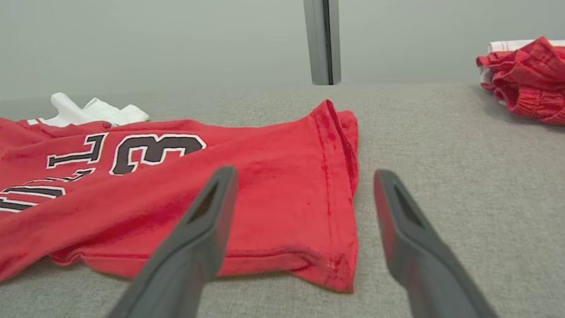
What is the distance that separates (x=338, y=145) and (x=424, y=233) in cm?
18.6

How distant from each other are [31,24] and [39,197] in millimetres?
812

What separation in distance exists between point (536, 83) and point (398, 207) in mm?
281

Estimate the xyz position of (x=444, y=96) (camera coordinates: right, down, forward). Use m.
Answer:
(0.180, -0.071, 0.375)

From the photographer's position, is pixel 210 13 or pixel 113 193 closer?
pixel 113 193

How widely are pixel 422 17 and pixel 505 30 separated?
6.04 inches

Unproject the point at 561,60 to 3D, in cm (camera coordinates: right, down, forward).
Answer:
(22.6, -8.0, 26.1)

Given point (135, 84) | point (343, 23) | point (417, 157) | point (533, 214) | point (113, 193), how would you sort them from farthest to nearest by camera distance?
point (135, 84)
point (343, 23)
point (417, 157)
point (113, 193)
point (533, 214)

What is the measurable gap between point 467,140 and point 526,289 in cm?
14.5

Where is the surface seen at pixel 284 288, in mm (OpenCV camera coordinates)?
(1, 73, 197)

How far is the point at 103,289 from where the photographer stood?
8.55 inches

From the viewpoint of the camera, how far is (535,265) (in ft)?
0.602

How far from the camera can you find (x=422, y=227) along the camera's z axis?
0.082m

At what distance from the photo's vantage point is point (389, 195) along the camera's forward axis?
0.093m

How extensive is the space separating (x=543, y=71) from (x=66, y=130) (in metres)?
0.440

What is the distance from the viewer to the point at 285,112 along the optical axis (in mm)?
376

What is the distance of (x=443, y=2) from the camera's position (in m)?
0.603

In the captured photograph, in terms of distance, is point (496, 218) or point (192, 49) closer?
point (496, 218)

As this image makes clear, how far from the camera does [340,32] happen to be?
26.96 inches

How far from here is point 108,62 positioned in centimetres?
86.4

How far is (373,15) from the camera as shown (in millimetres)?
648

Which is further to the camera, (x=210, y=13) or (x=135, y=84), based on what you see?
(x=135, y=84)

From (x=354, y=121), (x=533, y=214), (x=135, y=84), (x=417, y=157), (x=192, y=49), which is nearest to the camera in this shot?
(x=533, y=214)
